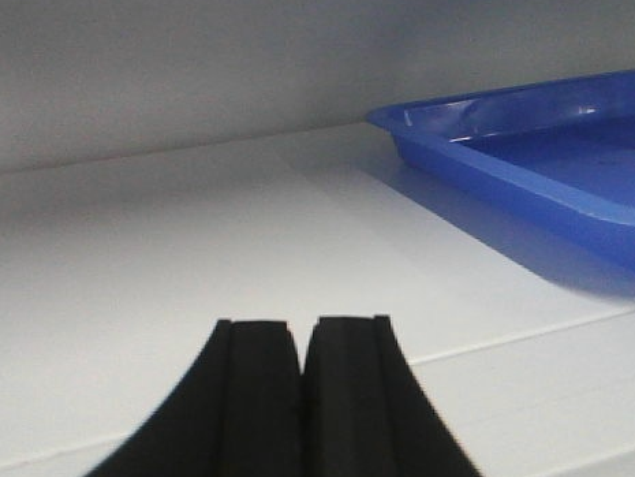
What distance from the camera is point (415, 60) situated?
578 millimetres

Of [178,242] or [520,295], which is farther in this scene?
[178,242]

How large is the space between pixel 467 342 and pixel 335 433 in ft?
0.505

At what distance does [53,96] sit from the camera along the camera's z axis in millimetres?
495

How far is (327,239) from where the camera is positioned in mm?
325

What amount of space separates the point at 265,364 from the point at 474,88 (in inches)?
21.60

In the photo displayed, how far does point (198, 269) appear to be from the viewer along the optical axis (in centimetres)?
30.4

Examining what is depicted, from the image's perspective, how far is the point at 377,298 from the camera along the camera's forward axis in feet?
0.867

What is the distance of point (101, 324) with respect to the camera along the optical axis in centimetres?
26.3

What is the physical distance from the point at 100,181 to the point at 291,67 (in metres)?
0.185

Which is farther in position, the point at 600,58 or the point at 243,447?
the point at 600,58

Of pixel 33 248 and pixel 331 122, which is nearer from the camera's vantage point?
pixel 33 248

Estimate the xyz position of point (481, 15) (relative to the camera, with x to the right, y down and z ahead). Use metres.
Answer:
(0.144, -0.195, 0.584)

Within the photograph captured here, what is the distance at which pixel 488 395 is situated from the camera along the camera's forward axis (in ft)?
0.659

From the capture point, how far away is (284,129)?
0.560 m

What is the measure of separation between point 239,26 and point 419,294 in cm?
33.6

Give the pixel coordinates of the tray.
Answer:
(563, 175)

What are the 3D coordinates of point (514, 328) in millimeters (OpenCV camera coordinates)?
(67, 31, 235)
